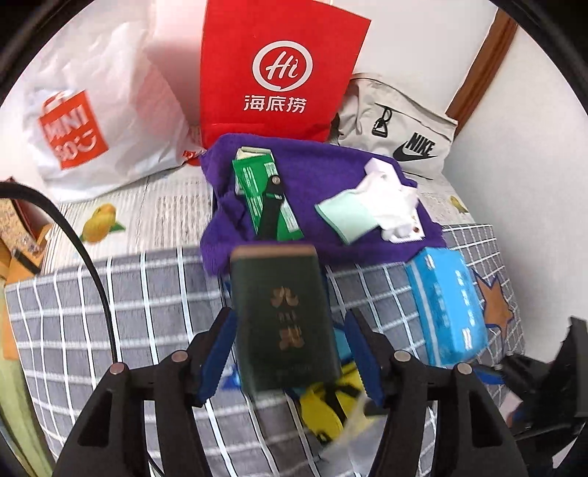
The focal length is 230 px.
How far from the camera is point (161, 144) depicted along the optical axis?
0.240 m

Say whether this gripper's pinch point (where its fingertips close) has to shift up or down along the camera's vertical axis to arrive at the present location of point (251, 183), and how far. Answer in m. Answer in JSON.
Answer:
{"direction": "up", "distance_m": 0.124}

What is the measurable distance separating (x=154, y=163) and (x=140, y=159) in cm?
2.4

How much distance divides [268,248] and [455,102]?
0.770m

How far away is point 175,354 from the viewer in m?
0.073

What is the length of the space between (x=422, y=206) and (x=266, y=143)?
0.908 ft

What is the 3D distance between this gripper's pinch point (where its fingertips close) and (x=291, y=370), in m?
0.051

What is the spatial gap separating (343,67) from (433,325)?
1.262 ft

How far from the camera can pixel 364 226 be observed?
282 mm

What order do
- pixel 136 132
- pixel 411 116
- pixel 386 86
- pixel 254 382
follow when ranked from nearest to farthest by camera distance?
pixel 254 382, pixel 136 132, pixel 386 86, pixel 411 116

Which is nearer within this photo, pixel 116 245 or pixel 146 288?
pixel 146 288

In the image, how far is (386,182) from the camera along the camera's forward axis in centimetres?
27.8

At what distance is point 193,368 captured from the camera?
70 millimetres

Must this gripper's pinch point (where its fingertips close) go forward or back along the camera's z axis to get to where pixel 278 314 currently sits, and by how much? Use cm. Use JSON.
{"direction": "forward", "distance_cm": 3.6}

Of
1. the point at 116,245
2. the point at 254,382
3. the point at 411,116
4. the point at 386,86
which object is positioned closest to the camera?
the point at 254,382

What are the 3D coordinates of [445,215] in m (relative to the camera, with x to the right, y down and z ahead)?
(0.339, -0.086, 0.406)

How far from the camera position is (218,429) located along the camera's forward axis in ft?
0.508

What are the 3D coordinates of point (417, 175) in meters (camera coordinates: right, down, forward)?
(0.308, -0.192, 0.461)

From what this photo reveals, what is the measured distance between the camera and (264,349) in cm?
15.2

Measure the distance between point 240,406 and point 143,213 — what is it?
0.255 meters

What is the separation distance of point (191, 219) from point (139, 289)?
0.364 ft

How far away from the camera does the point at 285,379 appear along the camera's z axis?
0.144 metres

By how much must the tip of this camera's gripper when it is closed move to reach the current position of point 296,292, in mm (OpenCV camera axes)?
(5, -5, 48)

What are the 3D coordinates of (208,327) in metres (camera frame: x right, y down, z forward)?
(-0.079, 0.070, 0.200)

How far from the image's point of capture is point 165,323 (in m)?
0.190

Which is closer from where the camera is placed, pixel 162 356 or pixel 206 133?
pixel 162 356

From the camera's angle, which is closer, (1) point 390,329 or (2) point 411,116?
(1) point 390,329
